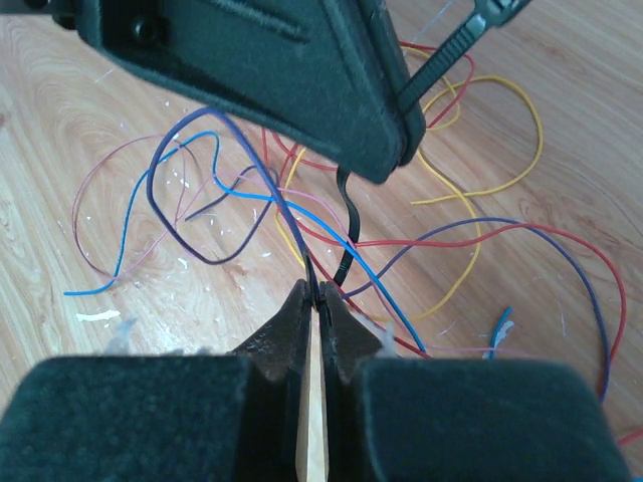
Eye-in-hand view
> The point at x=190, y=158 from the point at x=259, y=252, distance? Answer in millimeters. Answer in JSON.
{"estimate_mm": 90}
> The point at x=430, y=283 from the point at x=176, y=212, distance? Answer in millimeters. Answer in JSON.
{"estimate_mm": 173}
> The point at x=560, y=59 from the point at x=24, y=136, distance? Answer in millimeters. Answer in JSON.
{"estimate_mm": 401}
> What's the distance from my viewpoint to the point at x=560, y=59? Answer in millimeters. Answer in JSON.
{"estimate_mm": 236}
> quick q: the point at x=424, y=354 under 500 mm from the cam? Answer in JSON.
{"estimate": true}
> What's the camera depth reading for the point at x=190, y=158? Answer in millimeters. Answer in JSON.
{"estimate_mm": 277}
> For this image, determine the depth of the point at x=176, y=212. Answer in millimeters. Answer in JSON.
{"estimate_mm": 268}
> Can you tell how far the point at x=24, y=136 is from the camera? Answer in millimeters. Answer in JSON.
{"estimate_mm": 320}
